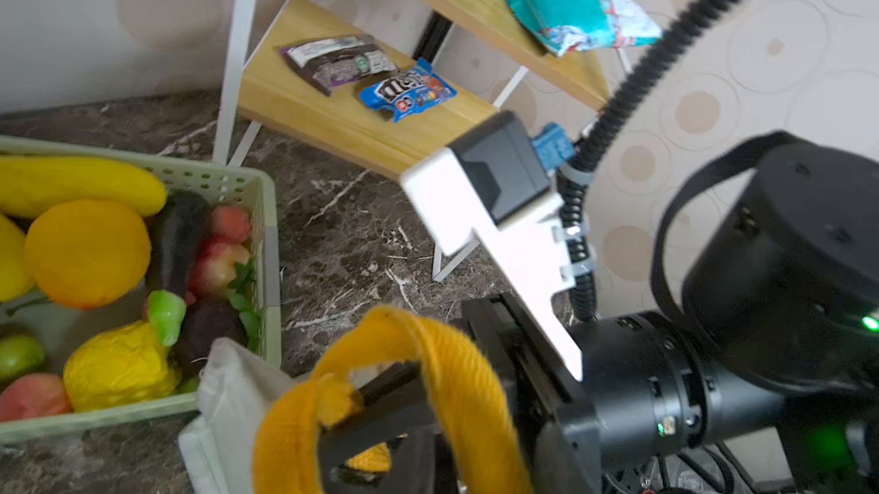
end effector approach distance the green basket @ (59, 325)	20.1 cm
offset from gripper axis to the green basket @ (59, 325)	left: 35.2 cm, then down: 12.9 cm
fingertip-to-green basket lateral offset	left: 35.2 cm
